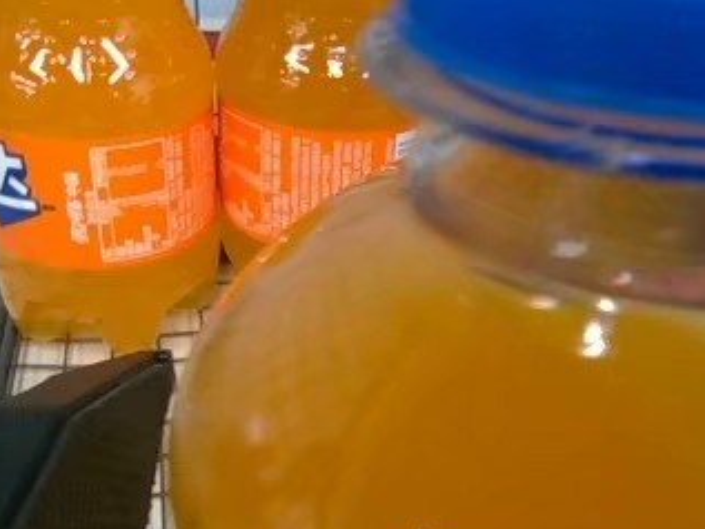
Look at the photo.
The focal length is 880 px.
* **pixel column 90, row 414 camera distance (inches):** 3.0
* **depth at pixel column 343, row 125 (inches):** 9.5
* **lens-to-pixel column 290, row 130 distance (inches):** 9.6
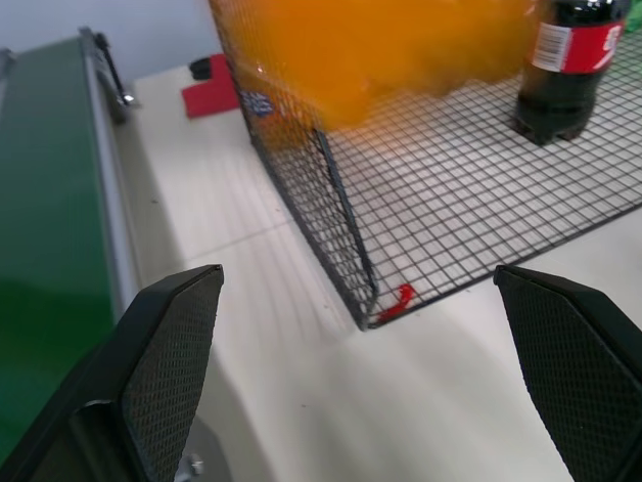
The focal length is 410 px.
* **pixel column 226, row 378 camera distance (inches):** 9.5
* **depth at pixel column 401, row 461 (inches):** 7.8
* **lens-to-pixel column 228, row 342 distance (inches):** 10.2
